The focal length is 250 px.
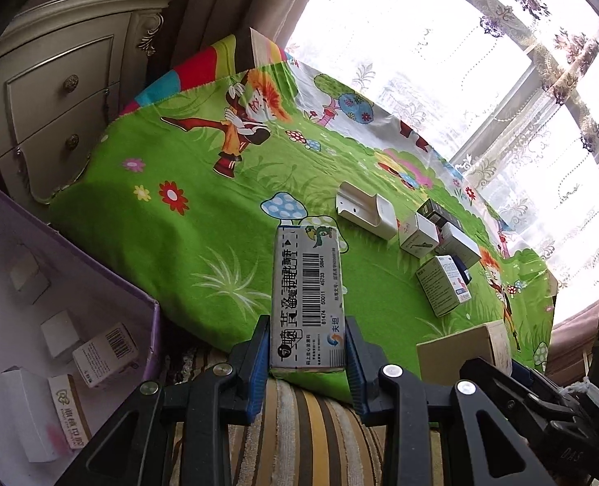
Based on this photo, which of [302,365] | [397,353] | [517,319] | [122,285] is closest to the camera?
[302,365]

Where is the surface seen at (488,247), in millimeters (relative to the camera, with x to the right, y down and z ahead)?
(483, 4, 515)

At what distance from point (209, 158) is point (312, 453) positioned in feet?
0.94

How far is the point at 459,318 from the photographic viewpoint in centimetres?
29.0

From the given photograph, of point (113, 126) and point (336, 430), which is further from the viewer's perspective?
point (113, 126)

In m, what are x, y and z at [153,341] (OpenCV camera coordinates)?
(-0.096, 0.063, 0.135)

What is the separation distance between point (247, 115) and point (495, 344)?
409mm

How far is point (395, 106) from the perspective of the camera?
1.868ft

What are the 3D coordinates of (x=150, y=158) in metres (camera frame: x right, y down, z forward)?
(-0.138, -0.080, 0.196)

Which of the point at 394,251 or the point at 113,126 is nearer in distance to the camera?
the point at 113,126

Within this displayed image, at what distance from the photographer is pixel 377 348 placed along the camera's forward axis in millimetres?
91

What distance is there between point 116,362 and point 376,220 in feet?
1.07

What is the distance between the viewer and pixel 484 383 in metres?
0.09

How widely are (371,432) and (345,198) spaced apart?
267mm

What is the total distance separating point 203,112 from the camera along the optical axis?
0.28 meters

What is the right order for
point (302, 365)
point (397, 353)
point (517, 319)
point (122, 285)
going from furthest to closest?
1. point (517, 319)
2. point (397, 353)
3. point (122, 285)
4. point (302, 365)

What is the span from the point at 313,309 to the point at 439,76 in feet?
2.27

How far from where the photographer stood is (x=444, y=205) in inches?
20.05

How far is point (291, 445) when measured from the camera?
107mm

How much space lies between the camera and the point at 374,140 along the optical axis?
543 millimetres

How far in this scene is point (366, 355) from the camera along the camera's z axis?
86 millimetres

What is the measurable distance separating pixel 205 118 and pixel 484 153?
708mm

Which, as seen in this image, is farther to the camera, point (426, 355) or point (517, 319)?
point (517, 319)
